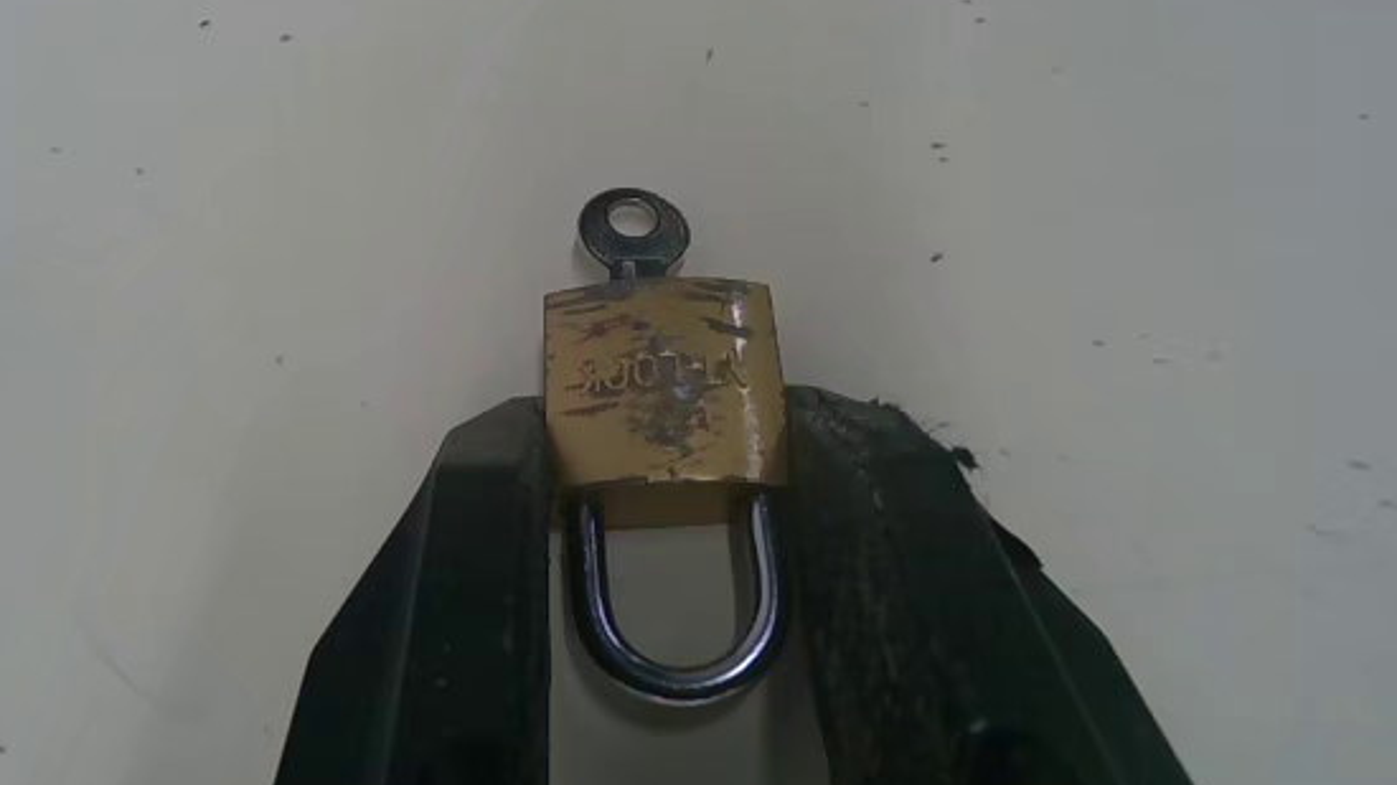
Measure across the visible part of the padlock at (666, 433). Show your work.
Physical span ≈ 5.3 cm
Edges: (652, 194), (683, 701)
Span in pixels = sqrt((683 - 652)^2 + (701 - 194)^2) = 508 px
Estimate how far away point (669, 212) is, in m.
0.111
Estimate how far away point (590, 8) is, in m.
0.130
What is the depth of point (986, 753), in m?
0.059
